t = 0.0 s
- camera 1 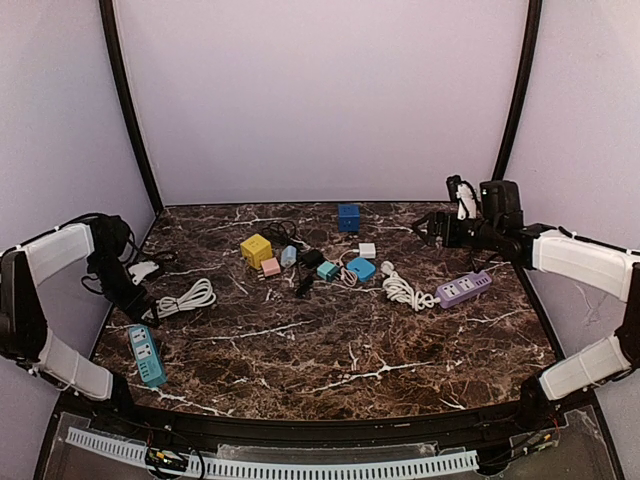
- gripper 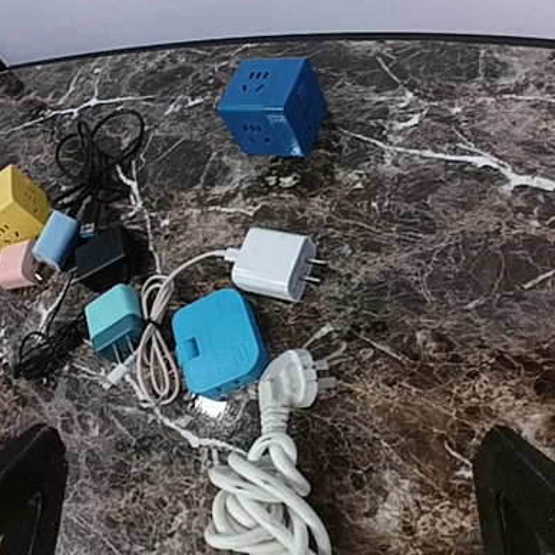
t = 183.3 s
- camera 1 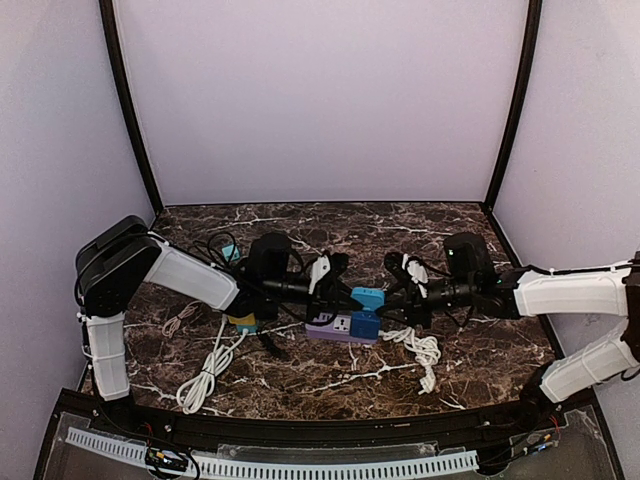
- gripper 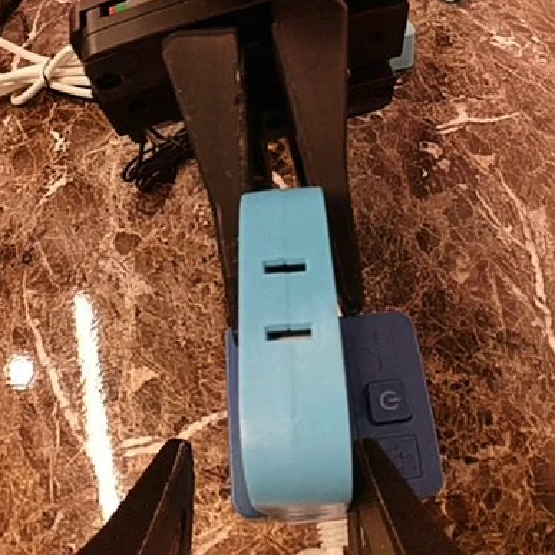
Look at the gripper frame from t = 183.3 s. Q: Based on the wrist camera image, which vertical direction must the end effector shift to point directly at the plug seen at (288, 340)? It has to go up to point at the plug seen at (288, 340).
